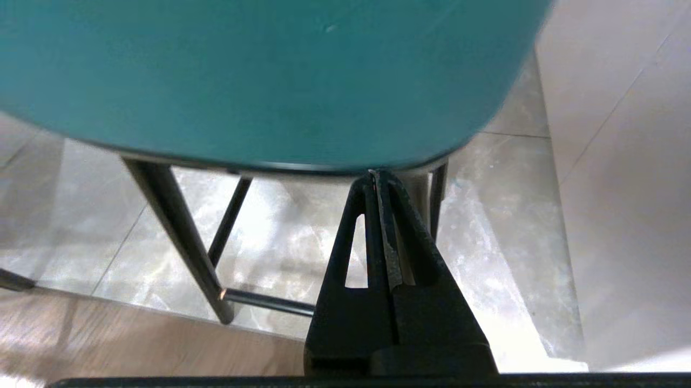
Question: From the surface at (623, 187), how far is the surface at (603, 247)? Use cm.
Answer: 9.4 cm

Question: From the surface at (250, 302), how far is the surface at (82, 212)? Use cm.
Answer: 62.5 cm

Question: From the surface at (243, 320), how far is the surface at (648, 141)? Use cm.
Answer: 73.2 cm

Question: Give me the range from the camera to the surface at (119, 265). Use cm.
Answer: 81.0 cm

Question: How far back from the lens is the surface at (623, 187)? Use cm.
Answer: 48.6 cm

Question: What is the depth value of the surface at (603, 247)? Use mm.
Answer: 517 mm

